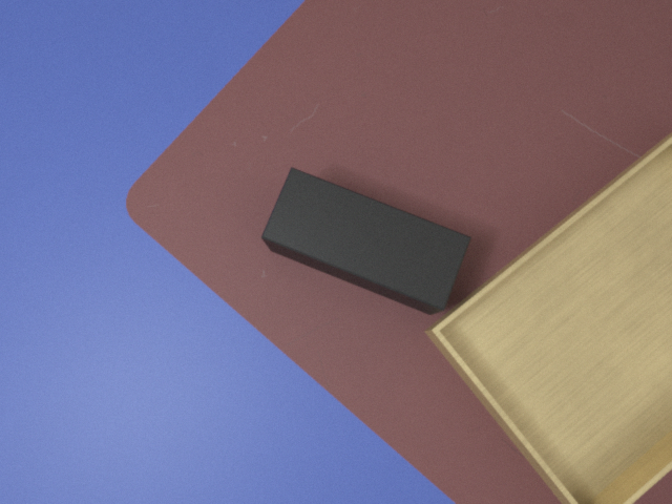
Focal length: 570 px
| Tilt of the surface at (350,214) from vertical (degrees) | 90 |
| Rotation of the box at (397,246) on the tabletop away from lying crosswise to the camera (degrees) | 22 |
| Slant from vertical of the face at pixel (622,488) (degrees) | 0 |
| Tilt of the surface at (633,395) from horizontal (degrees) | 0 |
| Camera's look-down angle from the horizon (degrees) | 81 |
